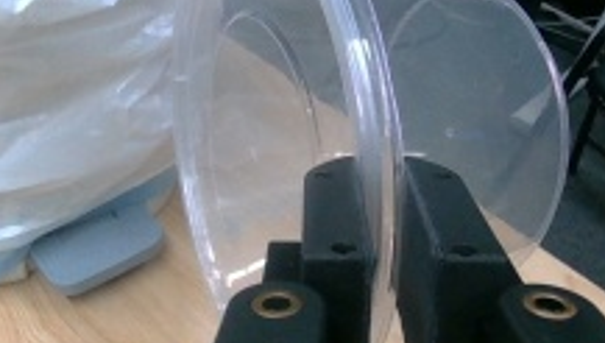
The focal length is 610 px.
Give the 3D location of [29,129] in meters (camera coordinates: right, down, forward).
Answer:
(-0.117, -0.018, 0.263)

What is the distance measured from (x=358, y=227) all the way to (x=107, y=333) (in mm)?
287

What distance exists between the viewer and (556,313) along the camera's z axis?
6.9cm

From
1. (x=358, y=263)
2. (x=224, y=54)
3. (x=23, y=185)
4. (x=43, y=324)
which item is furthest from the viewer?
(x=43, y=324)

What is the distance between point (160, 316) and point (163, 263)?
1.47 inches

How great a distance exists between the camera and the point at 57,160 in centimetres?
27.1

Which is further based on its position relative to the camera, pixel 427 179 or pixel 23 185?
pixel 23 185

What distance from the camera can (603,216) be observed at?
1367mm

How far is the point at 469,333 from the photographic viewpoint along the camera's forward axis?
7.6 cm

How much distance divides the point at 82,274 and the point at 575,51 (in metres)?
1.87

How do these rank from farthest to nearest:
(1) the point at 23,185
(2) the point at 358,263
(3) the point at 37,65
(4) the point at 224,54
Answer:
1. (1) the point at 23,185
2. (3) the point at 37,65
3. (4) the point at 224,54
4. (2) the point at 358,263

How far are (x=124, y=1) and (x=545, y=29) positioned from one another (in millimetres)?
1938

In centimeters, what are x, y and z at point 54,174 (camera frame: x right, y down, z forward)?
(-11.1, 0.1, 27.3)

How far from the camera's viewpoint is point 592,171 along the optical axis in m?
1.47

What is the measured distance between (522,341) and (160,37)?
218 millimetres

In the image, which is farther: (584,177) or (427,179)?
(584,177)

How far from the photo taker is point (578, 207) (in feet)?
4.51

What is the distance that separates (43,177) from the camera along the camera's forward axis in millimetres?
273

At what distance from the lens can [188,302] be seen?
0.35 m

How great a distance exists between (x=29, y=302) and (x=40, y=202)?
3.15 inches

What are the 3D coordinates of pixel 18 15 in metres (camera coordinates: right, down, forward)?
(-0.092, -0.050, 0.198)

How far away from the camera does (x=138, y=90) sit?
26.7cm

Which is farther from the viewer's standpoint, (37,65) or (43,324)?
(43,324)
